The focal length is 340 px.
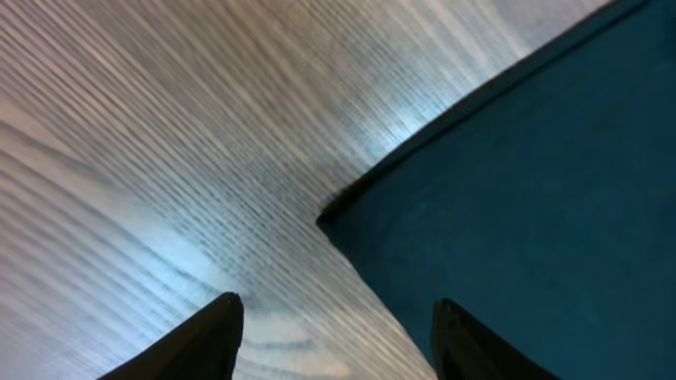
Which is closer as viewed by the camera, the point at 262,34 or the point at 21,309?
the point at 262,34

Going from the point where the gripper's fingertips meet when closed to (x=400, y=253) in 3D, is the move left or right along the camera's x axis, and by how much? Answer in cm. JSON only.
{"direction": "right", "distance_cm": 2.9}

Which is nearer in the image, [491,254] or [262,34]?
[262,34]

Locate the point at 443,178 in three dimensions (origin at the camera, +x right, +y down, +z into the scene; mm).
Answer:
(46, -5, 151)

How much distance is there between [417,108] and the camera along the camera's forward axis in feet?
0.475

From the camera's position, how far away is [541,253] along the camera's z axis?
162 millimetres

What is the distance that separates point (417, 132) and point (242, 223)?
0.086 meters

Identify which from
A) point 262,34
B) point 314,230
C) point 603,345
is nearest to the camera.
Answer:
point 262,34

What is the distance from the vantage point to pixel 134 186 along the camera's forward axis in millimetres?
147

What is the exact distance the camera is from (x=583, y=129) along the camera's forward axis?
0.150m

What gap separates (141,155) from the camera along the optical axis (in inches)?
5.66

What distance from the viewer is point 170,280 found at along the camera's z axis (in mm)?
157

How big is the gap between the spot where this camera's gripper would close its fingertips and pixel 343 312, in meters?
0.075

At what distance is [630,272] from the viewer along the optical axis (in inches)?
6.61

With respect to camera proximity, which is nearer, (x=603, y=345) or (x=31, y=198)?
(x=31, y=198)

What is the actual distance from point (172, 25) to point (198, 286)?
112mm

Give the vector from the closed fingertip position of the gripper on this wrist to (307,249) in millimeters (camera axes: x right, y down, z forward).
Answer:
(-13, -7, 62)

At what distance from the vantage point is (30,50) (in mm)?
132

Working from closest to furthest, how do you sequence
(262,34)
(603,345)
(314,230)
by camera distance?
(262,34) → (314,230) → (603,345)

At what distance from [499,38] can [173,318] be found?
0.191 metres

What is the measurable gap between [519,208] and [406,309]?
7.1 centimetres

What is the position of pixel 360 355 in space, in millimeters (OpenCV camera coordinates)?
(11, 83, 172)

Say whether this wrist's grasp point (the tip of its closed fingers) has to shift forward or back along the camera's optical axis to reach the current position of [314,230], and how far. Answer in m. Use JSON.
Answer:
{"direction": "forward", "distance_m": 0.060}

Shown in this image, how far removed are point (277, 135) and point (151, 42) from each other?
60mm

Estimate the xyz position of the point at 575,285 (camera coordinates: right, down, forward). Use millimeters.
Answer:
(116, 47, 167)

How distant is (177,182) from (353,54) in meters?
0.091

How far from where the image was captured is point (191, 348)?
0.213ft
